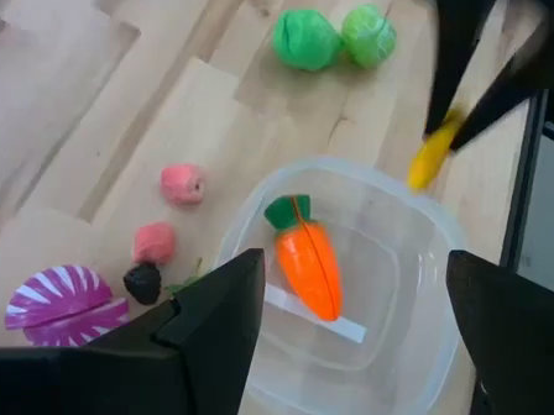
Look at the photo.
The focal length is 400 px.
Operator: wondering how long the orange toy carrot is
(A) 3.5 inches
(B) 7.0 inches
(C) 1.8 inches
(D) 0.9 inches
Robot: A
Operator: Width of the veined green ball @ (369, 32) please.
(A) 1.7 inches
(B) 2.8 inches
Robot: A
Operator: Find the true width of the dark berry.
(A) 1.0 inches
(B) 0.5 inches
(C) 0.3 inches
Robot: A
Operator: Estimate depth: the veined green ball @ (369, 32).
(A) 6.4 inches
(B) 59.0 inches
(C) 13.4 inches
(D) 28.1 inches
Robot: C
